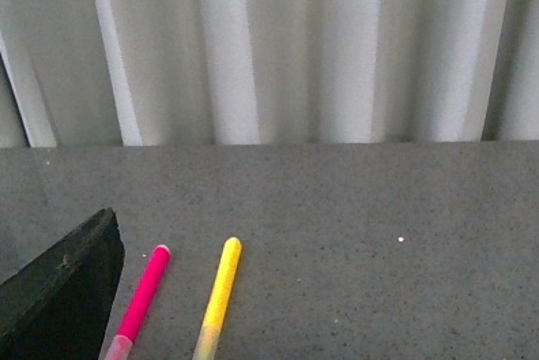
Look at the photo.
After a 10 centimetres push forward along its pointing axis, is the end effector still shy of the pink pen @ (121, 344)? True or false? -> True.
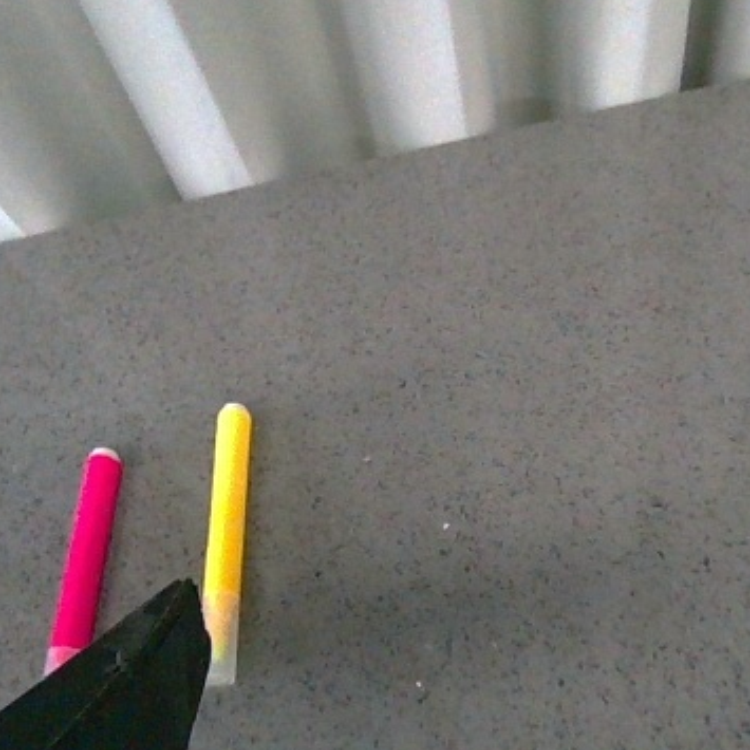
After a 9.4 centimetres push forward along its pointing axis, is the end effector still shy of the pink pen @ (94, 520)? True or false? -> True.
